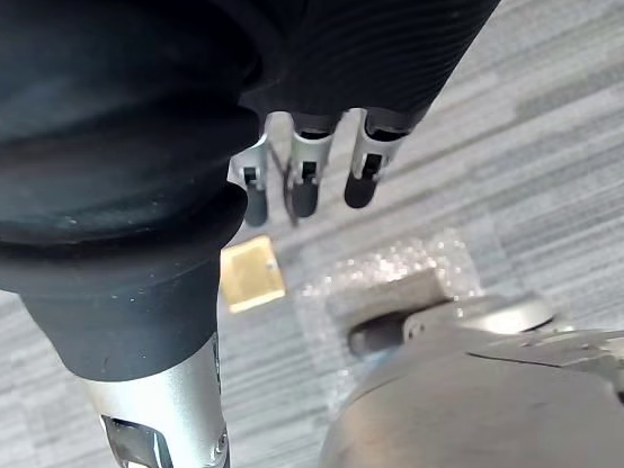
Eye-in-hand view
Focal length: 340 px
Looking at point (139, 172) and the brass floor plate near (251, 273), the camera sits closer to point (139, 172).
Of point (106, 33) and point (244, 415), the camera is closer to point (106, 33).
A string stretched from the brass floor plate near (251, 273) to point (135, 169) would measure 59.4 cm.
The vector from point (449, 64) to point (106, 33) has a length of 8.2 cm.
The scene depth at point (449, 64) is 9.0 cm.
The camera's distance to point (81, 312) comes out to 5.9 cm.
